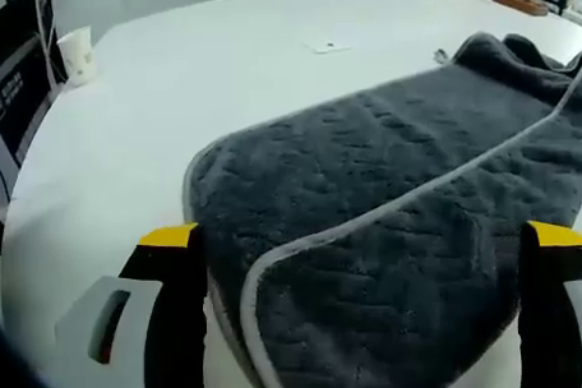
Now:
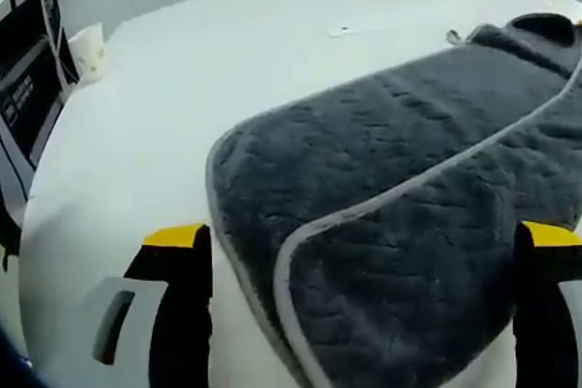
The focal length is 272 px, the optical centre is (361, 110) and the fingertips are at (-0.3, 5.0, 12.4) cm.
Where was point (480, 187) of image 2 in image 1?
[458, 214]
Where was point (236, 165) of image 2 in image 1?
[213, 181]
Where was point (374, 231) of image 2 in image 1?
[345, 258]
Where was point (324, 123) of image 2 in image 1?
[303, 142]
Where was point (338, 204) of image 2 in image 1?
[312, 228]
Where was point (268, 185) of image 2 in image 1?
[244, 204]
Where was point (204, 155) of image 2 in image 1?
[184, 168]
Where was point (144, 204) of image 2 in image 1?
[123, 214]
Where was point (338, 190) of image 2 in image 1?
[313, 213]
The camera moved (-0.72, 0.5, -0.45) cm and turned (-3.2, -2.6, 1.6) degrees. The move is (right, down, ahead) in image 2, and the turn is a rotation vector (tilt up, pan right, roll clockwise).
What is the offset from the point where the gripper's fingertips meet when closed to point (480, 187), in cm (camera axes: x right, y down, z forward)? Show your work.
In image 1: (458, 214)
Lens distortion: too large to triangulate
Estimated depth ≈ 15.8 cm
Right of the camera ≈ 7.6 cm
Down from the camera ≈ 5.0 cm
Offset = (right, down, depth) - fingertips = (7.6, 5.0, 15.8) - (-0.3, 5.0, 12.4) = (7.9, 0.0, 3.4) cm
Would the fingertips close on that exact spot? no
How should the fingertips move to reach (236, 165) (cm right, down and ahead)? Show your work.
In image 1: (213, 181)
Lens distortion: too large to triangulate
Estimated depth ≈ 16.7 cm
Right of the camera ≈ -8.4 cm
Down from the camera ≈ 3.7 cm
Offset = (right, down, depth) - fingertips = (-8.4, 3.7, 16.7) - (-0.3, 5.0, 12.4) = (-8.1, -1.3, 4.3) cm
Would the fingertips close on that exact spot? no
